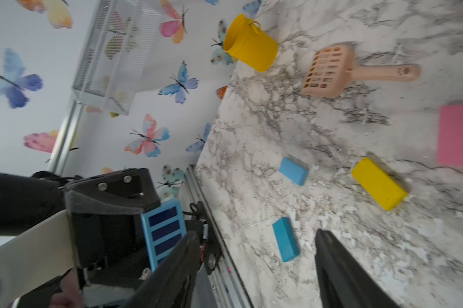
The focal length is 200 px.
**Question:** How far in front of the end effector tip, along its axis, is the yellow block at x=370, y=175? Give it in inches. Roughly is fine.
**Answer:** 6

**Question:** Quick one: lateral offset from the jaws to the light blue block at x=290, y=169? Give it in inches. Roughly is fine. Count right as positive.
**Answer:** 3

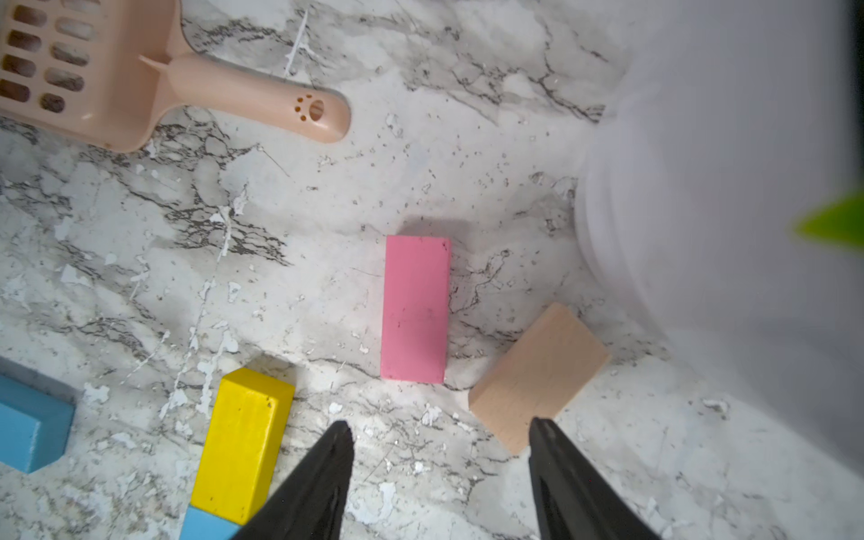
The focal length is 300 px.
**Question:** How far in front of the end effector tip, along its axis, is the pink block at x=418, y=257? Give it in inches. Roughly is fine.
**Answer:** 2

**Question:** Quick one: lateral offset from the jaws to the tan block at x=556, y=357? Give it in inches. Roughly is fine. Positive means right.
**Answer:** 2

